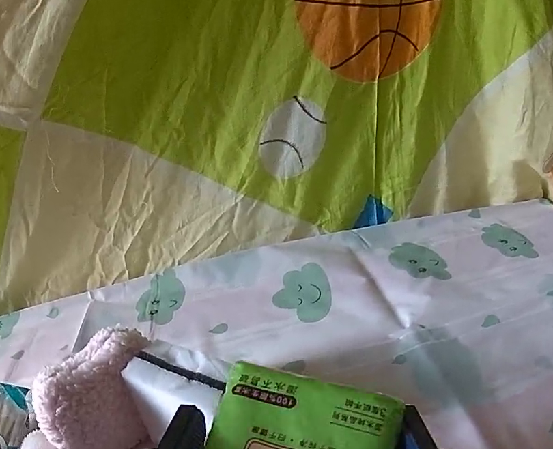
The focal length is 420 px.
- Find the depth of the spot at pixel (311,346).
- 252 mm.
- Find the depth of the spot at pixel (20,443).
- 183 mm.
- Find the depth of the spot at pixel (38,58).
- 275 mm.
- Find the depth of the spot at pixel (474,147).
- 376 mm.
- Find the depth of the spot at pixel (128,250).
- 378 mm.
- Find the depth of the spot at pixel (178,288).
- 347 mm.
